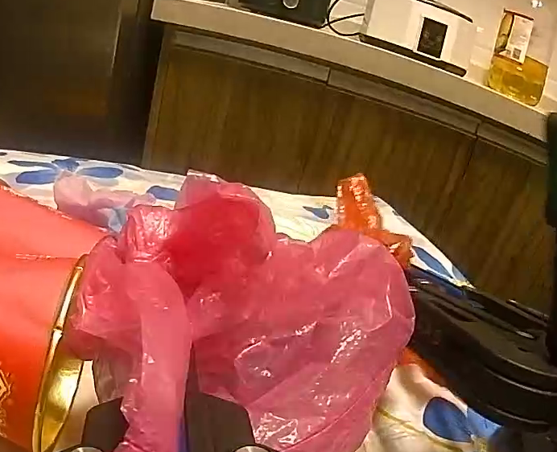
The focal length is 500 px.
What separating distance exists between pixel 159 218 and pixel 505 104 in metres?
0.87

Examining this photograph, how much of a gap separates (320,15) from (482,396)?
45.05 inches

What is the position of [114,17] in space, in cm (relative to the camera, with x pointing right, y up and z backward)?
(-25.6, 35.0, -74.1)

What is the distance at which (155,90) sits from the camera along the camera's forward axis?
92.0 cm

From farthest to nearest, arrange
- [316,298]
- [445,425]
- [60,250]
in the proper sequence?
[445,425], [60,250], [316,298]

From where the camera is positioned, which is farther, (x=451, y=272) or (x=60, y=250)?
(x=451, y=272)

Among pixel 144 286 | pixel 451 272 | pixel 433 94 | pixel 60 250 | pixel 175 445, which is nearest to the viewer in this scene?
pixel 175 445

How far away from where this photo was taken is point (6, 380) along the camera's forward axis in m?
0.14

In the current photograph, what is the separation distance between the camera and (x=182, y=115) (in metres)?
0.93

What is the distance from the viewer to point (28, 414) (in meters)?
0.14

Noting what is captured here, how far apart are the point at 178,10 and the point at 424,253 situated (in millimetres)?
630

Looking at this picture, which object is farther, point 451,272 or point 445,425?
point 451,272

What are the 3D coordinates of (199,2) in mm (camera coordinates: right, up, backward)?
(-129, 411, -842)

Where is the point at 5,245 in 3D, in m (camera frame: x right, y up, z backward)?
(-0.124, -0.009, -0.203)

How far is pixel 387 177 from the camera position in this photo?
3.047 feet

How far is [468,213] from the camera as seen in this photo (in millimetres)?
931

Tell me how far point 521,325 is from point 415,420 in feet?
0.33

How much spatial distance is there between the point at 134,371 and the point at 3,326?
84mm

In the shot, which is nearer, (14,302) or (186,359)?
(186,359)

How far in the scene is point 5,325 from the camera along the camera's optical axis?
14.3 centimetres

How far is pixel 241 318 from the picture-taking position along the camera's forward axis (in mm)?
116

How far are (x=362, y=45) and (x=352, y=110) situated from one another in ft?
0.41

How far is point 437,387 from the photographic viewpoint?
27.9 centimetres
